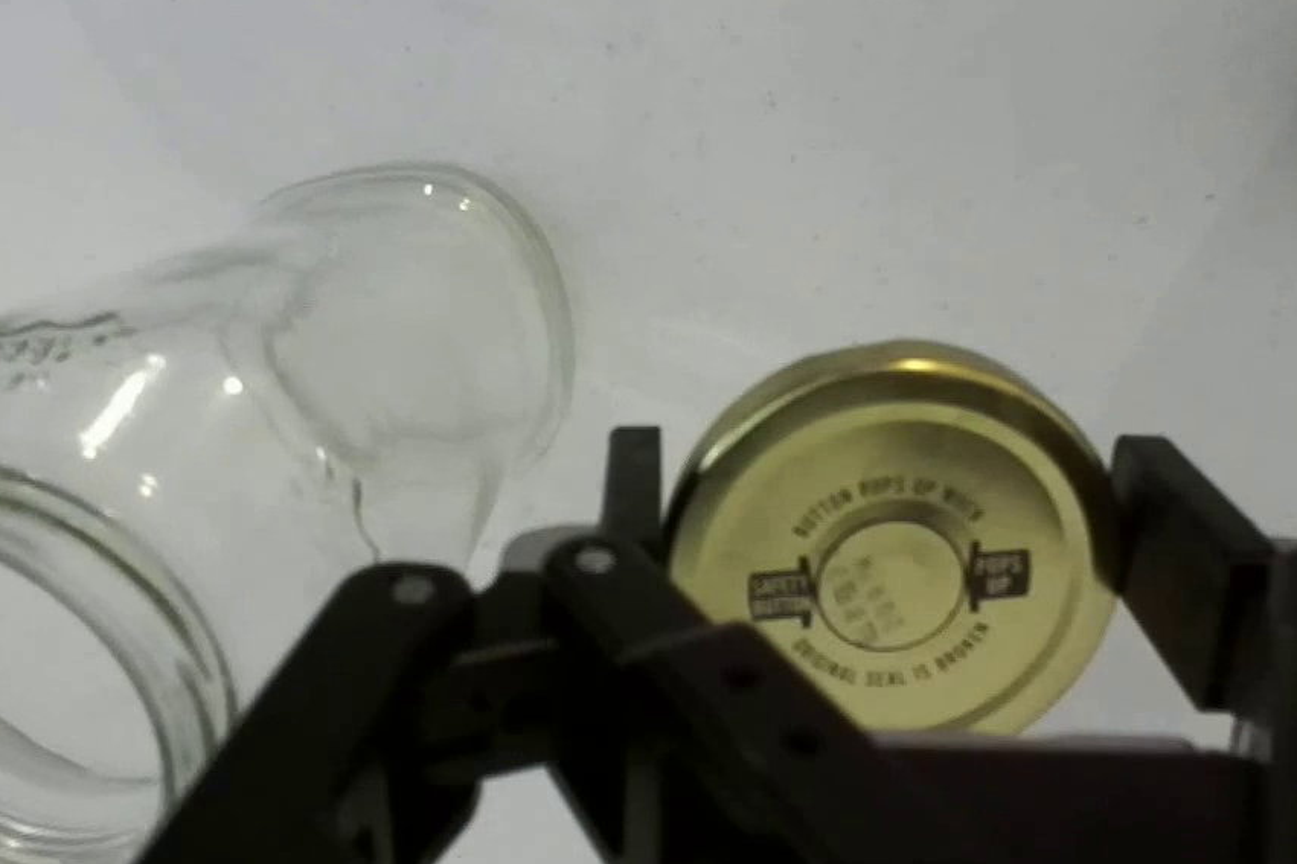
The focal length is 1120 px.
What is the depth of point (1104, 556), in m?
0.16
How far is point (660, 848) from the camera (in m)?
0.10
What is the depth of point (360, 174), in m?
0.29
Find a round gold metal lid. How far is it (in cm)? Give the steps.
Location: (892, 581)
Edges: (733, 402), (1090, 658)
Size in the image = √((1090 - 733)² + (658 - 402)²) = 439 px
True size ≈ 6.5 cm
Distance = focal length · true size / size in the image = 1120 · 6.5 / 439 = 16.6 cm
